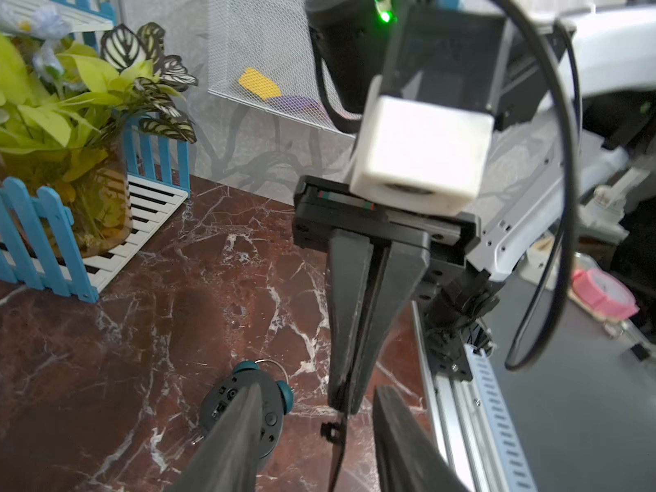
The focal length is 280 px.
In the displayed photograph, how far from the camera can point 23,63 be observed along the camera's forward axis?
0.27 metres

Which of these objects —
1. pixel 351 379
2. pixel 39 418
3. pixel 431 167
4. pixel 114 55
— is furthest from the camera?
pixel 114 55

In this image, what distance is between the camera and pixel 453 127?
7.2 centimetres

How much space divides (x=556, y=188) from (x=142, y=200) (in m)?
0.68

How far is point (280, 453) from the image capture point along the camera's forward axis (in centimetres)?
31.7

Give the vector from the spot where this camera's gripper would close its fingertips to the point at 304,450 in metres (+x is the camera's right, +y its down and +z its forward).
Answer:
(-0.025, 0.175, 0.230)

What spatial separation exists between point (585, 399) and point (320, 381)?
47.4 cm

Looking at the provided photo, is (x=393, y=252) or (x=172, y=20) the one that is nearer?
(x=393, y=252)

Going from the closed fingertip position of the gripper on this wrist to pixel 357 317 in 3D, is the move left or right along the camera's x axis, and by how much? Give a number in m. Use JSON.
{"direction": "right", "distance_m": 0.018}

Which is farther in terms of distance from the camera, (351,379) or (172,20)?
(172,20)

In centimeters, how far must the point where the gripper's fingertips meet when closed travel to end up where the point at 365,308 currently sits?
5.6

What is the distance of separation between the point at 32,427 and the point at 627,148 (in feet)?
2.28

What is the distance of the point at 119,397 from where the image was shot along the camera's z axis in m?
0.31

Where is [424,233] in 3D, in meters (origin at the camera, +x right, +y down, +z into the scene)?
(0.048, -0.006, 0.141)

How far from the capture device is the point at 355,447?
34.2 cm

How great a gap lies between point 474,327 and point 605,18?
44.5 cm

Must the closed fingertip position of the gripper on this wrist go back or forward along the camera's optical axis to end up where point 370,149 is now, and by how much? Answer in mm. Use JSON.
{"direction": "back", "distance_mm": 20}

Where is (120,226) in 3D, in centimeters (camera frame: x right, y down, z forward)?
(-34.0, -3.1, 43.6)

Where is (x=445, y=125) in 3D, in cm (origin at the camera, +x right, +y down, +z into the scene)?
(3.0, -2.9, 7.2)

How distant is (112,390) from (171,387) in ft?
0.21

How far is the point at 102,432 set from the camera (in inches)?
11.16

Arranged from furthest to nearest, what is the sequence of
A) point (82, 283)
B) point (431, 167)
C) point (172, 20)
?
point (172, 20) → point (82, 283) → point (431, 167)

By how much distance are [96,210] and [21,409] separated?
0.24 meters

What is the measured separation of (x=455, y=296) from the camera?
17.61 inches

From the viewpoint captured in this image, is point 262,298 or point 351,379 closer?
point 351,379

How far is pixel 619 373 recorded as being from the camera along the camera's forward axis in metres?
0.58

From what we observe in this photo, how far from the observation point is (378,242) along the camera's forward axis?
0.14 metres
